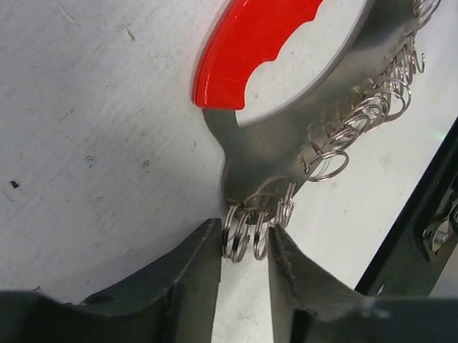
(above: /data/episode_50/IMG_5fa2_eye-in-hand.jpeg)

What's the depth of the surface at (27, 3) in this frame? 94 millimetres
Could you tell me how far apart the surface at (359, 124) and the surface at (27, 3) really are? 153 millimetres
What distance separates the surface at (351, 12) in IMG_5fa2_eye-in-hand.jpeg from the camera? 169 millimetres
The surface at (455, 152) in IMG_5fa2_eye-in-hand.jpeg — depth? 307 millimetres
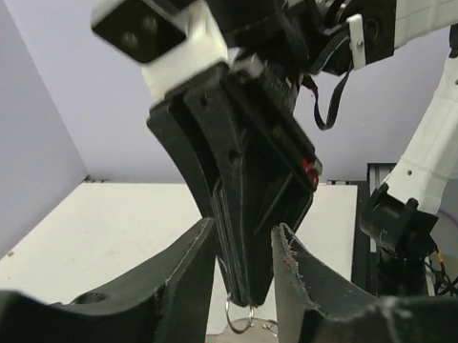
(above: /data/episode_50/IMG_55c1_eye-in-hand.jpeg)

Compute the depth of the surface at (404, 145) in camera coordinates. 748 millimetres
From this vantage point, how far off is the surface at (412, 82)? 677 millimetres
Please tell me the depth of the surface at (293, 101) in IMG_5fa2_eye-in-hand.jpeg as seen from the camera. 162 millimetres
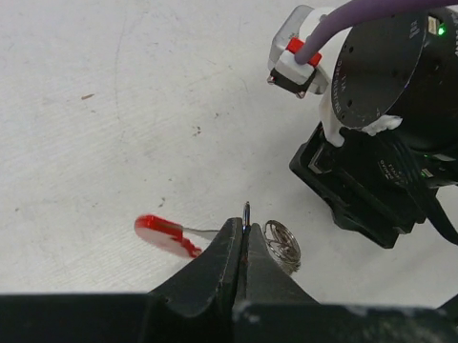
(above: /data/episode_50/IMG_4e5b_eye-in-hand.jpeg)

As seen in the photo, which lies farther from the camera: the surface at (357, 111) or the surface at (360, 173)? the surface at (360, 173)
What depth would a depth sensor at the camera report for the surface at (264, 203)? 361 millimetres
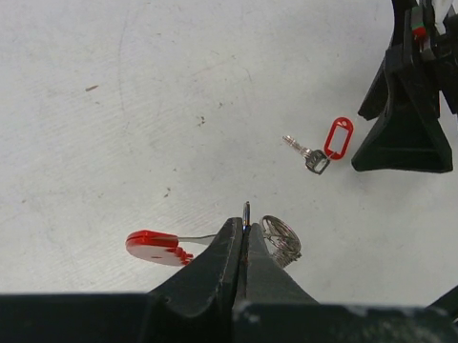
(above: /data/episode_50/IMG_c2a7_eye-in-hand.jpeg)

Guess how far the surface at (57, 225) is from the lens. 342 millimetres
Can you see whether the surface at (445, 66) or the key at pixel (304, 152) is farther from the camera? the key at pixel (304, 152)
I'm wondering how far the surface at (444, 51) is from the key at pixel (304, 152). 167 millimetres
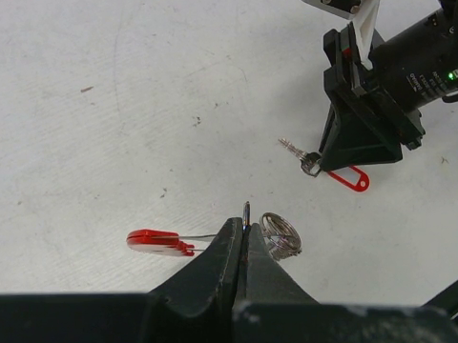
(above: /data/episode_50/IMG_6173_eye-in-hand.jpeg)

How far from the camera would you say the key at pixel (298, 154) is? 376 millimetres
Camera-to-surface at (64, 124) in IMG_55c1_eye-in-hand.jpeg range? 989 millimetres
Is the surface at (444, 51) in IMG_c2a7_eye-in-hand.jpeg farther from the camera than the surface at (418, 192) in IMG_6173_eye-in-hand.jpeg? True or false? false
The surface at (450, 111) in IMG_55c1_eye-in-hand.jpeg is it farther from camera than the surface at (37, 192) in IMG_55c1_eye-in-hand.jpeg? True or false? false
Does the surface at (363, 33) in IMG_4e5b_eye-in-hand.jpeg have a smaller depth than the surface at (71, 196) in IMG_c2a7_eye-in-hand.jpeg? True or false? true
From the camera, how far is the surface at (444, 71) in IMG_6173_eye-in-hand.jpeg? 240 millimetres
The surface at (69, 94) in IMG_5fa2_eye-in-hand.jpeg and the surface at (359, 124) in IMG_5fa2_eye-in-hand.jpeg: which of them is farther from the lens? the surface at (359, 124) in IMG_5fa2_eye-in-hand.jpeg
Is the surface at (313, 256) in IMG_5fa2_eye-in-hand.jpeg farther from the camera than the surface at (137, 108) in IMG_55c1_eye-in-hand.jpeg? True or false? false
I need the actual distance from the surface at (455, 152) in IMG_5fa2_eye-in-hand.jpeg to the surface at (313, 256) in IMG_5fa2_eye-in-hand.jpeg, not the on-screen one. 188 millimetres
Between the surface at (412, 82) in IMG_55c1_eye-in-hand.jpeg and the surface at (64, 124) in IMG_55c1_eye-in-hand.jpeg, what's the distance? 821 millimetres
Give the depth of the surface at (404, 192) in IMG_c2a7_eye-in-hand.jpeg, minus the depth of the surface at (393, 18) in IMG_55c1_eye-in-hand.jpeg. 70 millimetres
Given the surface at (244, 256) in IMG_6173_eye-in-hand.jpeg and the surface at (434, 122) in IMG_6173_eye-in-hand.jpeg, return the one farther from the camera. the surface at (434, 122) in IMG_6173_eye-in-hand.jpeg
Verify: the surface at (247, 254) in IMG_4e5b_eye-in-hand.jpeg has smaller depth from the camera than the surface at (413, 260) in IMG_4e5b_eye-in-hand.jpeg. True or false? true
